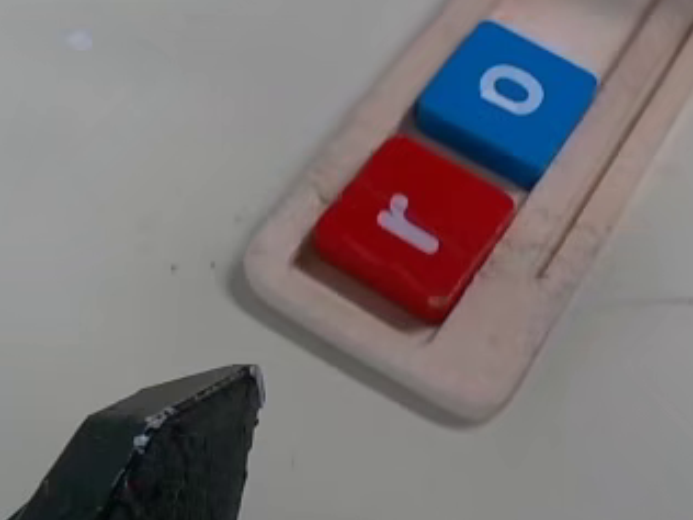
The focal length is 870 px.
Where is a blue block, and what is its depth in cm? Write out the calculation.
Pixel: (505, 102)
Endpoints: (444, 68), (569, 137)
Apparent size = √((569 − 444)² + (137 − 68)²) = 143 px
True size ≈ 3.1 cm
Distance from the camera = focal length × true size ÷ apparent size = 870 × 3.1 ÷ 143 = 18.9 cm
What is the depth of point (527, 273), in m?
0.18
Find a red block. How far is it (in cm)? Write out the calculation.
Pixel: (417, 220)
Endpoints: (351, 183), (477, 267)
Apparent size = √((477 − 351)² + (267 − 183)²) = 151 px
True size ≈ 3.0 cm
Distance from the camera = focal length × true size ÷ apparent size = 870 × 3.0 ÷ 151 = 17.3 cm
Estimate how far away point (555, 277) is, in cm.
17.7
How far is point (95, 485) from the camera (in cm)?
6.7
